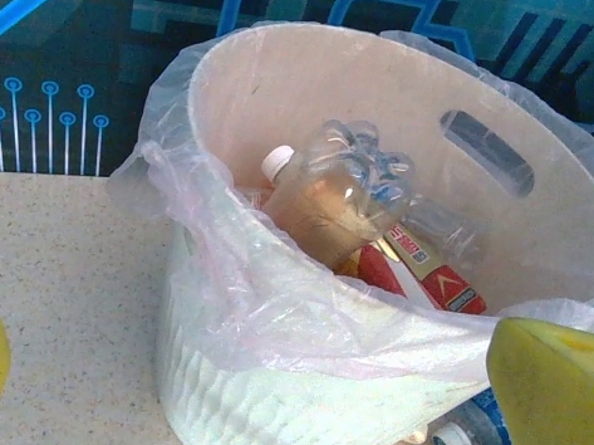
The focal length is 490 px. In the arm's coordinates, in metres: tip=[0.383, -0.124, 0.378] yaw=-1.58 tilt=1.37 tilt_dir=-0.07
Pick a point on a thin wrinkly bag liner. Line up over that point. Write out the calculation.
Thin wrinkly bag liner: pixel (266, 307)
Going straight down, the gripper lands: below the image
Error right in the image ≈ 0.029 m
Error up in the image ≈ 0.063 m
Image right, in the arm's axes = (cos(yaw), sin(yaw)) = (cos(-1.58), sin(-1.58)) = (-0.009, -1.000)
Image up, in the arm's axes = (-sin(yaw), cos(yaw)) = (1.000, -0.009)
Move = error right × image right + error up × image up = 0.029 × (-0.009, -1.000) + 0.063 × (1.000, -0.009) = (0.063, -0.030) m
Goal = tip + move = (0.383, -0.124) + (0.063, -0.030) = (0.446, -0.154) m
Length of the move = √(0.063² + (-0.030)²) = 0.070 m
Lined up to begin with (within 0.02 m)? 0.070 ≥ 0.02, so no
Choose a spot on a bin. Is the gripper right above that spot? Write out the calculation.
Bin: pixel (285, 363)
Going straight down, the gripper lands: below the image
Error right in the image ≈ 0.042 m
Error up in the image ≈ 0.048 m
Image right, in the arm's axes = (cos(yaw), sin(yaw)) = (cos(-1.58), sin(-1.58)) = (-0.009, -1.000)
Image up, in the arm's axes = (-sin(yaw), cos(yaw)) = (1.000, -0.009)
Move = error right × image right + error up × image up = 0.042 × (-0.009, -1.000) + 0.048 × (1.000, -0.009) = (0.048, -0.042) m
Goal = tip + move = (0.383, -0.124) + (0.048, -0.042) = (0.431, -0.166) m
Length of the move = √(0.048² + (-0.042)²) = 0.064 m
Lined up (within 0.02 m)? 0.064 ≥ 0.02, so no
